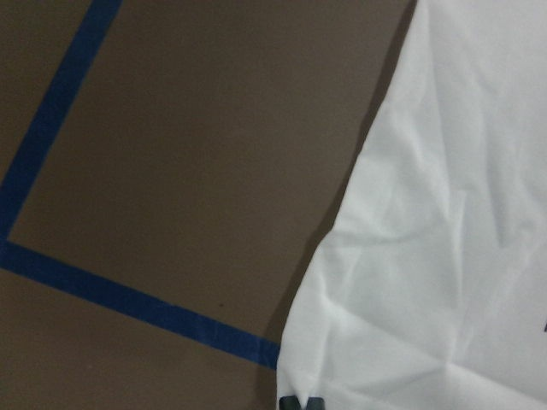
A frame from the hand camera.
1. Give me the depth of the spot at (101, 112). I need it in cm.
15.2 cm
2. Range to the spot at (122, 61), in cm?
15.4 cm
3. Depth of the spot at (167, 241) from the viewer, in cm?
15.4 cm
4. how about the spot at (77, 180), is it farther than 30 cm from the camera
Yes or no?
no
